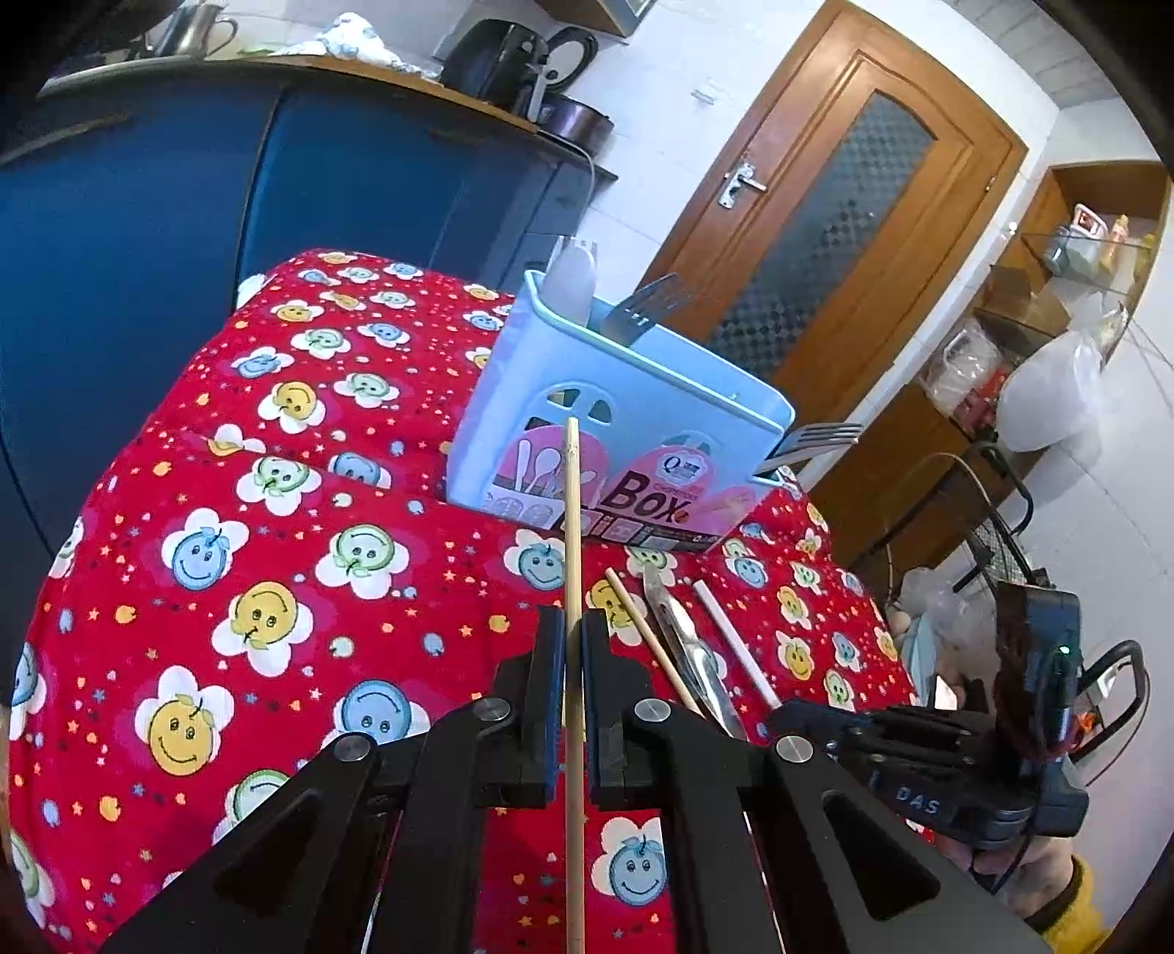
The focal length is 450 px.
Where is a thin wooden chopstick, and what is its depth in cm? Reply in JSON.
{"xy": [625, 597], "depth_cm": 22.8}
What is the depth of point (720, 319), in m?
1.376
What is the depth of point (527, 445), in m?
0.202
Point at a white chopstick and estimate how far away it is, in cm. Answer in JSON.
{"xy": [772, 700], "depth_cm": 21.6}
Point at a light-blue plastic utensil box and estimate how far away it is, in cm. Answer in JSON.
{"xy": [679, 428], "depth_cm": 20.9}
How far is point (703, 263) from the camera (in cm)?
128.8
